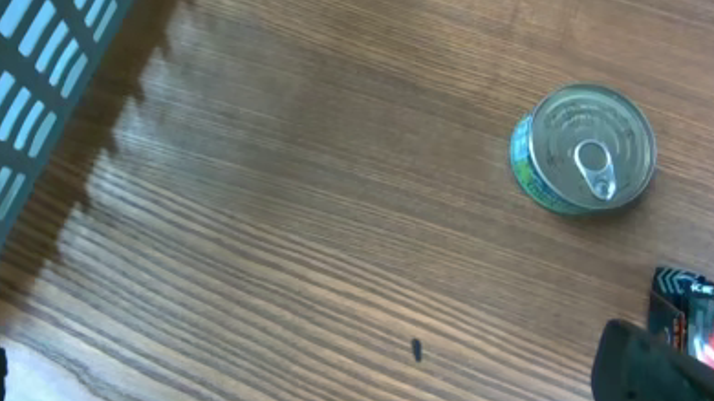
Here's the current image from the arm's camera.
Measured sideways from the fingers, the position of the can is 16.4 cm right.
The can lies ahead of the gripper tips, along the gripper axis, by 23.9 cm.
